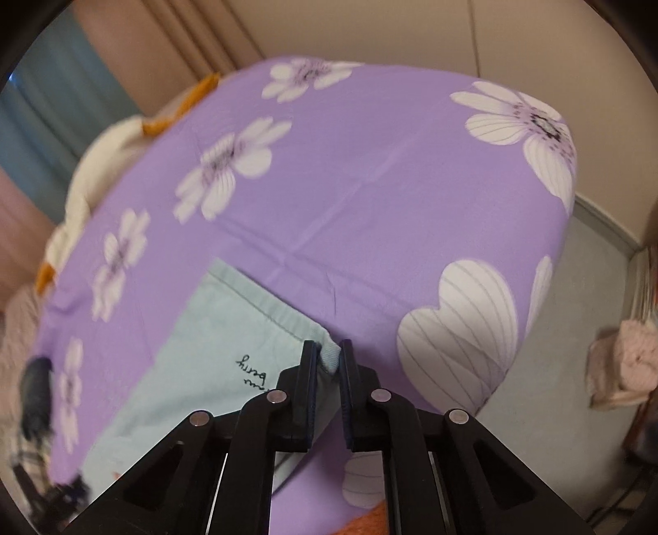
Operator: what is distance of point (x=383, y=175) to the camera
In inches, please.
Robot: around 8.5 in
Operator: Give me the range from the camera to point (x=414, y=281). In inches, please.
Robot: around 6.3 in
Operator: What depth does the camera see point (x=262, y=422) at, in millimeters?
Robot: around 66 mm
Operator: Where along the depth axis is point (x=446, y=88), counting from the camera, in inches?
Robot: around 10.4 in
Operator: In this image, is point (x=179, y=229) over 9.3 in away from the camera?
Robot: yes
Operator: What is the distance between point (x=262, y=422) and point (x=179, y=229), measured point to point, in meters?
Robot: around 0.335 m
